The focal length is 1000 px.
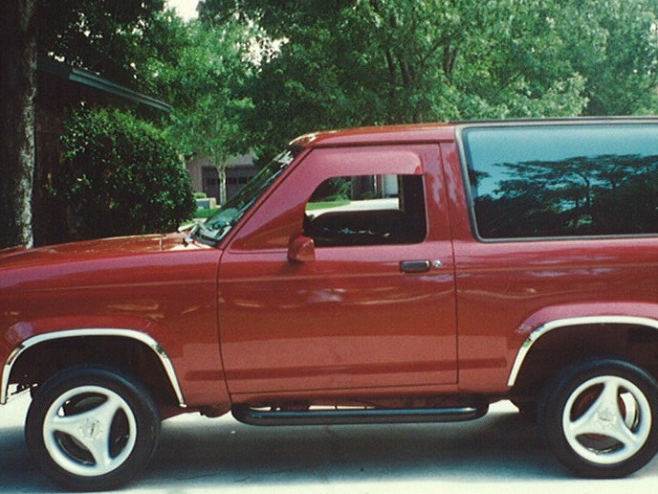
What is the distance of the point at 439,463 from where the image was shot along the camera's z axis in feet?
18.9

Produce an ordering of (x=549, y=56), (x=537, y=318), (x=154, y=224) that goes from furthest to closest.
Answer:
(x=549, y=56)
(x=154, y=224)
(x=537, y=318)

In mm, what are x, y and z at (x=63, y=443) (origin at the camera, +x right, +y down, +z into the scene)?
(-1455, 1079, 5474)

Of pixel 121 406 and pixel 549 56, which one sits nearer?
pixel 121 406

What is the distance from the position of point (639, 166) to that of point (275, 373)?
7.51 feet

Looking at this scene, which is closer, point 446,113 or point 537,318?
point 537,318

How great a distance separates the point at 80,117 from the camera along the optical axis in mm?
19167

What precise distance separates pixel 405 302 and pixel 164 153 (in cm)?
1530

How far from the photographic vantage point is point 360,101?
2293cm

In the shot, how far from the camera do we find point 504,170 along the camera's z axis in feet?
18.0

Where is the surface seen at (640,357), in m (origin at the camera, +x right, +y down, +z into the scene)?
(1.77, 0.63, 5.62)

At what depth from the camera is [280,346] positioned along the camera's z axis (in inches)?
210

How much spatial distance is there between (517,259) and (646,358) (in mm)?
1017

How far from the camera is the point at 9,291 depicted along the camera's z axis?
5332 mm

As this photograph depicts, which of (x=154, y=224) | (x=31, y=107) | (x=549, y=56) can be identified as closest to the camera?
(x=31, y=107)

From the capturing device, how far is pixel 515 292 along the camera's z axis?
17.4 feet

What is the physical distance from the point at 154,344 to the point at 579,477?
7.94ft

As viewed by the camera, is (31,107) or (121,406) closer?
(121,406)

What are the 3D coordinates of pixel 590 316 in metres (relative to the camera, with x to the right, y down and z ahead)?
(1.40, 0.37, 5.28)

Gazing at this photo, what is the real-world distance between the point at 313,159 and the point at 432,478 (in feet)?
6.18

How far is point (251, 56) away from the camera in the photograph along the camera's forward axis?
26310 mm

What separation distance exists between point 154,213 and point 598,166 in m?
14.8

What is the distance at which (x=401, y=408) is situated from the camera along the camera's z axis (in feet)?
17.9
